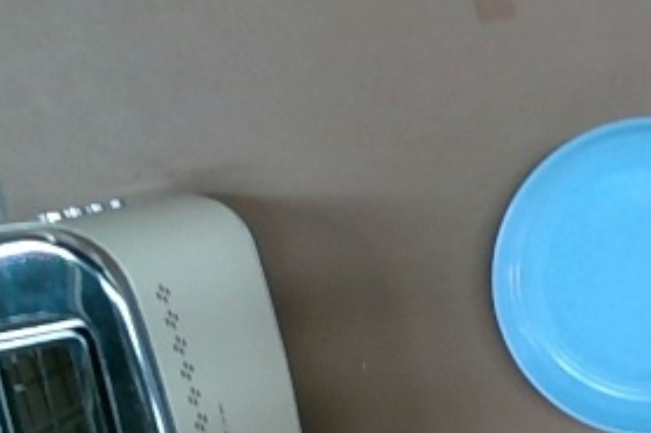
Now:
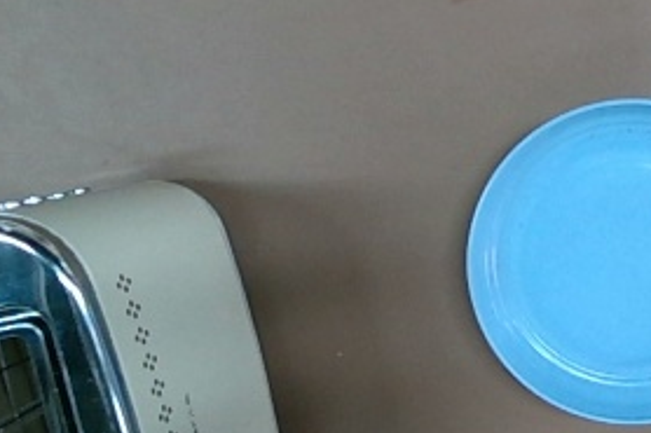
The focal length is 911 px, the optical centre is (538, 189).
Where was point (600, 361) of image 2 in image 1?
[621, 375]
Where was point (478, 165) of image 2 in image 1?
[503, 181]
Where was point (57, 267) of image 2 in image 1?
[101, 277]
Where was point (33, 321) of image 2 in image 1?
[77, 330]
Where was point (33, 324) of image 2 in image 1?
[77, 332]
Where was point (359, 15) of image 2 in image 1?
[388, 33]
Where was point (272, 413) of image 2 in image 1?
[298, 423]
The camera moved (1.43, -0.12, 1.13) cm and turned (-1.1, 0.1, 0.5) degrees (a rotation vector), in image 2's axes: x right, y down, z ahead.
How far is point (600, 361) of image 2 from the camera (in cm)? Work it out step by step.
Same point in image 1: (621, 375)
Lens distortion: small
Without the rotation = (621, 375) rotated by (1.1, -0.1, -0.5) degrees = (621, 356)
Disparity in x = 621 - 600 = 21 px
Pixels from centre = 621 - 538 = 83 px
Depth = (focal length · move right - pixels from centre · move ahead) / disparity = (911 · 1.43 - 83 · 1.13) / 21 = (1302.73 - 93.79) / 21 = 1208.94 / 21 = 57.6 cm
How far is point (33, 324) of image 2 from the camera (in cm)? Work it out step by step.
Same point in image 1: (77, 332)
Lens distortion: small
Without the rotation = (77, 332) rotated by (1.1, -0.1, -0.5) degrees = (78, 318)
Disparity in x = 78 - 33 = 45 px
Pixels from centre = 78 - 538 = -460 px
Depth = (focal length · move right - pixels from centre · move ahead) / disparity = (911 · 1.43 - (-460) · 1.13) / 45 = (1302.73 - (-519.8)) / 45 = 1822.53 / 45 = 40.5 cm
